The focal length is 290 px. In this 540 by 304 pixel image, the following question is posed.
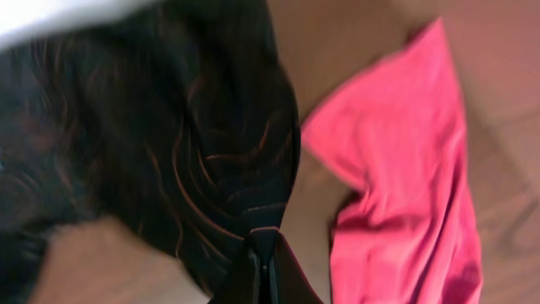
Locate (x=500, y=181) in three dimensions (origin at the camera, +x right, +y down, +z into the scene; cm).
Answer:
(32.6, 4.2, 41.2)

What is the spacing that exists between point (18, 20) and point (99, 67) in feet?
0.349

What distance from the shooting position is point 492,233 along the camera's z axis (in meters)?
0.398

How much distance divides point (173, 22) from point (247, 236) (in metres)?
0.308

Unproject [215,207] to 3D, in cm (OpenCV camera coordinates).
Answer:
(-6.9, 7.0, 36.3)

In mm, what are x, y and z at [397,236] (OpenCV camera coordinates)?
(157, 103, 357)

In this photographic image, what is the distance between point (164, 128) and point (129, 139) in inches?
1.89

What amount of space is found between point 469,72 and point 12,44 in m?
0.642

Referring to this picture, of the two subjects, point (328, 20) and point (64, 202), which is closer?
point (64, 202)

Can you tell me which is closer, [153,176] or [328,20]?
[153,176]

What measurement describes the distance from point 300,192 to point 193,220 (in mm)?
143

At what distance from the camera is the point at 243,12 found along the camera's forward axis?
41.7 centimetres

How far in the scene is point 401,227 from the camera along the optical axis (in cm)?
36.4

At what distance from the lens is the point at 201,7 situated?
1.351 ft

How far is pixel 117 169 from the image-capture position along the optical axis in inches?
14.43

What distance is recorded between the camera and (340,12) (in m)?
0.435

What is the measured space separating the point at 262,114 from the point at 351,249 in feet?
0.680

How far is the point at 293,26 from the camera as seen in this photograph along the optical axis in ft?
1.392

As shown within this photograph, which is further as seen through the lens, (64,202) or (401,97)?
(401,97)

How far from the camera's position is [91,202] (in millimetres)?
359

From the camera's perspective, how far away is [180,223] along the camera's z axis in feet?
1.175
